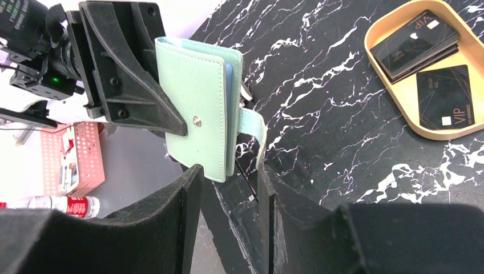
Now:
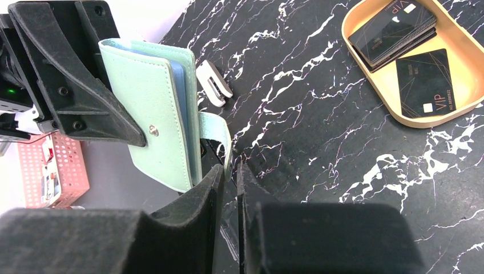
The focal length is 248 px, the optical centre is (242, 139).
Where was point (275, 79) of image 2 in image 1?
[295, 85]
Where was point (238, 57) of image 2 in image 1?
[260, 62]
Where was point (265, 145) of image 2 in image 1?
[282, 149]
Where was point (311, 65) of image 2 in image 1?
[332, 74]
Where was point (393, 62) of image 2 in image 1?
[413, 75]
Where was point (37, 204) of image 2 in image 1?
[54, 192]
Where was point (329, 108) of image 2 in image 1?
[347, 116]
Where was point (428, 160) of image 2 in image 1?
[445, 171]
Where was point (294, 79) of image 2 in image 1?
[314, 86]
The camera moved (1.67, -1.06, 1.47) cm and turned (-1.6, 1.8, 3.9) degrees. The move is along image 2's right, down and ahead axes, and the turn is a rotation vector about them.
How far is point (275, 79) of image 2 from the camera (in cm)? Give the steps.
In image 1: (295, 85)
Lens distortion: small
With the camera's turn undone = (295, 85) rotated by (1.6, -1.8, -3.9) degrees = (283, 75)
Parallax in x = 283 - 275 = 8 px, too small to triangulate
Estimated depth ~ 43.9 cm
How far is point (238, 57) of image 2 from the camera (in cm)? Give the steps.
In image 1: (260, 62)
Lens distortion: small
With the camera's turn undone = (260, 62) rotated by (1.6, -1.8, -3.9) degrees = (247, 54)
Parallax in x = 247 - 238 = 9 px, too small to triangulate
Estimated depth ~ 49.5 cm
